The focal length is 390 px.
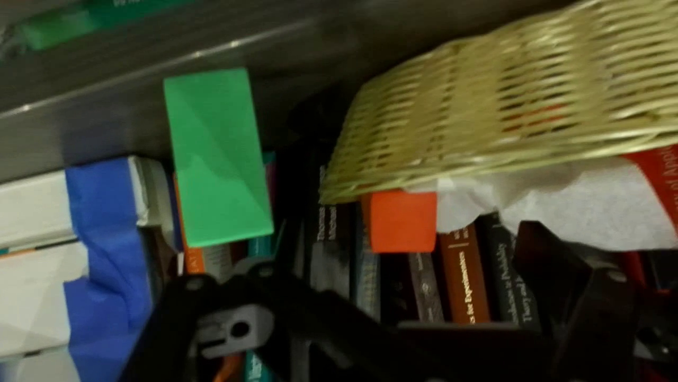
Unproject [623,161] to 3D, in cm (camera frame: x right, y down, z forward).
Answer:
(13.4, -1.4, 18.3)

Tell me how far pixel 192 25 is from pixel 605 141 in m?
0.163

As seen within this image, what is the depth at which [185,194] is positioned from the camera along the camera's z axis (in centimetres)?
16.3

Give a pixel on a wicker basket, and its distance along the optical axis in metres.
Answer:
[493, 101], 0.161 metres

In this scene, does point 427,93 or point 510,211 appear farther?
point 510,211

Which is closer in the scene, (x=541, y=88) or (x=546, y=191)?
(x=541, y=88)

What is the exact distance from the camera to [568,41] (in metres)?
0.161

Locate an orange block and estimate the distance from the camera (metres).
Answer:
(403, 222), 0.211 metres

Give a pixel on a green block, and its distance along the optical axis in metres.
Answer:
(216, 159), 0.166 metres

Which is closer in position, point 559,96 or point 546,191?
point 559,96

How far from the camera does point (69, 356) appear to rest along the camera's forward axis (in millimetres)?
280

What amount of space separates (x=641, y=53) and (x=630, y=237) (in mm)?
99

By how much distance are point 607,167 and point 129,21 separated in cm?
22.5

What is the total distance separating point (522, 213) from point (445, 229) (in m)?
0.059

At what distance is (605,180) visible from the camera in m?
0.183

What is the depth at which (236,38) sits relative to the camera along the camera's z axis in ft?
0.509

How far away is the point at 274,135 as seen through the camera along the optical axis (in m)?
0.301

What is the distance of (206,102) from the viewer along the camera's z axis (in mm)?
169

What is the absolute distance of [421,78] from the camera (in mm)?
188

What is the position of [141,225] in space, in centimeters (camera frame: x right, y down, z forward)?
(-13.9, 2.4, 27.3)
